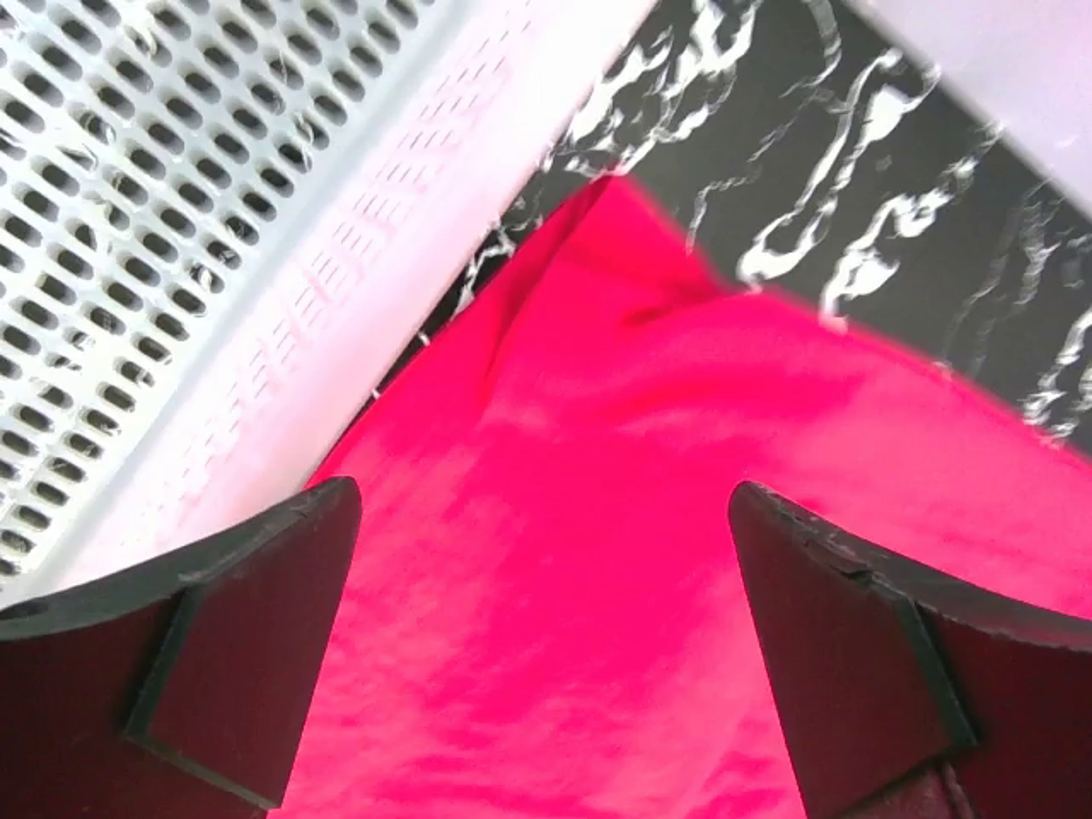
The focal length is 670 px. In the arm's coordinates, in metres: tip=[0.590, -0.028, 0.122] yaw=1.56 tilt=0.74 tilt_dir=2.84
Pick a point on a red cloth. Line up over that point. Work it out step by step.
Red cloth: at (543, 652)
Where the gripper would land: (473, 425)
Gap right in the picture ≈ 0.028 m
Gap up in the picture ≈ -0.094 m
Picture right, in the arm's axes = (cos(yaw), sin(yaw)) = (cos(1.56), sin(1.56)) = (0.011, 1.000)
Picture up, in the arm's axes = (-sin(yaw), cos(yaw)) = (-1.000, 0.011)
Move = gap right * picture right + gap up * picture up = 0.028 * (0.011, 1.000) + (-0.094) * (-1.000, 0.011) = (0.094, 0.027) m
Target = tip + move = (0.590, -0.028) + (0.094, 0.027) = (0.684, -0.001) m
Length of the move = sqrt(0.094^2 + 0.027^2) = 0.098 m
Lined up to begin with (within 0.02 m)? 0.098 >= 0.02, so no
